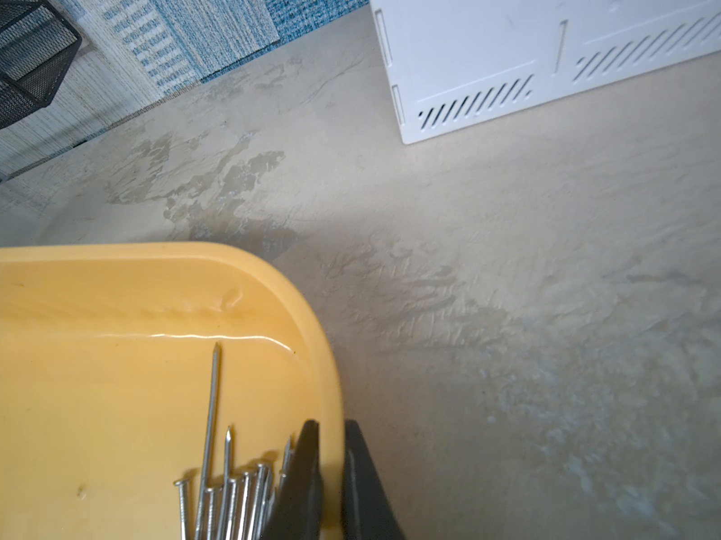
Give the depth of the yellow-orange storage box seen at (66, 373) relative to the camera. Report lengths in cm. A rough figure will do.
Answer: about 16 cm
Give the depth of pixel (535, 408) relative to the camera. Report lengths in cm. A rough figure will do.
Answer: about 12 cm
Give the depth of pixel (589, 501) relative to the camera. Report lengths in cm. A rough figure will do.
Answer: about 11 cm
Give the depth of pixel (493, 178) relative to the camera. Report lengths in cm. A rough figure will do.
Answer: about 17 cm
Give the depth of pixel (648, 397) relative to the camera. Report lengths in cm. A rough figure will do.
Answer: about 11 cm
